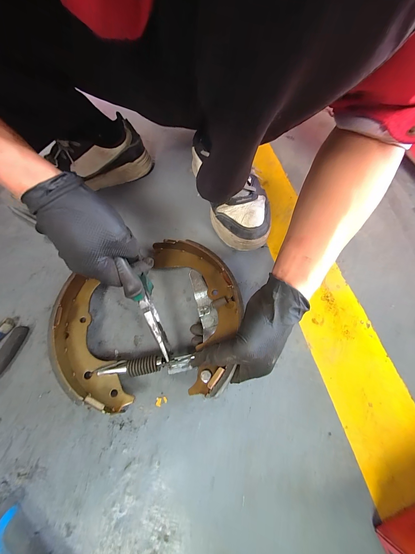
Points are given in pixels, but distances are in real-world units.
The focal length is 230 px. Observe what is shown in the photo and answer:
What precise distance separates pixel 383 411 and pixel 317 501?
0.14 m

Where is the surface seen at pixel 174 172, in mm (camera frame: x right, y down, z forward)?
(-76, -239, 519)

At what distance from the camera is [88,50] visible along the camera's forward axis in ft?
1.31

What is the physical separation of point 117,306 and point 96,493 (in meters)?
0.23

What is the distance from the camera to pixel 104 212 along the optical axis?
213 mm

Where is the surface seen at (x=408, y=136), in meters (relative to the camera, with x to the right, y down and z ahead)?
(0.191, -0.133, 0.215)

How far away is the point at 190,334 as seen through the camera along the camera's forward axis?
0.34 metres

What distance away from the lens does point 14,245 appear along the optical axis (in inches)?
16.78

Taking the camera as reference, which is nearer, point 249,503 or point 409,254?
point 249,503

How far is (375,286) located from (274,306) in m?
0.24

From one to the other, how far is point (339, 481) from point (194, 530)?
0.17 metres

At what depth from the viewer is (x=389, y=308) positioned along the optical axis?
0.36 metres

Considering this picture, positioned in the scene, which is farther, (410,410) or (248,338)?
(410,410)

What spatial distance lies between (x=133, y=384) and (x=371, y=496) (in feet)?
1.01

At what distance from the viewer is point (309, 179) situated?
0.30m

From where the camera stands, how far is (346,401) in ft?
0.98

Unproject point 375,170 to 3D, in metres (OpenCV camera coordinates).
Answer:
(0.185, -0.118, 0.251)

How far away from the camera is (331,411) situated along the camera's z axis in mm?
294

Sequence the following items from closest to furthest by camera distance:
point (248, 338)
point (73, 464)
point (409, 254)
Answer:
point (248, 338) < point (73, 464) < point (409, 254)

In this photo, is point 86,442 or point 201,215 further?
point 201,215

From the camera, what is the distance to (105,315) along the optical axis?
358 mm

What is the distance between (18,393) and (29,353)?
0.170 ft

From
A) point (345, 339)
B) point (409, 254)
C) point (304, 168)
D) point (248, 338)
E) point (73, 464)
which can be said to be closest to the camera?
point (248, 338)
